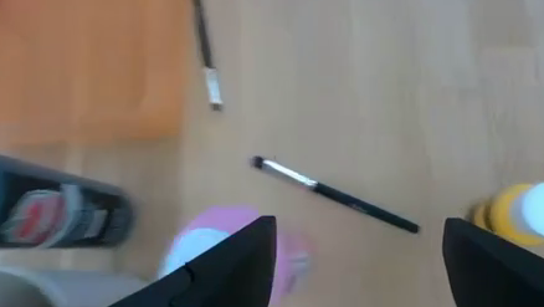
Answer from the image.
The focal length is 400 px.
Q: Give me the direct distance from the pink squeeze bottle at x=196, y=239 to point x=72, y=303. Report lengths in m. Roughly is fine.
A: 0.09 meters
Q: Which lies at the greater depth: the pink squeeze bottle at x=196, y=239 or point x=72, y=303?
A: point x=72, y=303
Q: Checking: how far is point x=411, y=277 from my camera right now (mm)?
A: 271 millimeters
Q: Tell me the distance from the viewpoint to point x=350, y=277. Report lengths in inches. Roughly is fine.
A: 11 inches
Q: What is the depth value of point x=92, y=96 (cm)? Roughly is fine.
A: 35 centimeters
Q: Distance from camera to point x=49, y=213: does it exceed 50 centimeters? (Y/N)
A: N
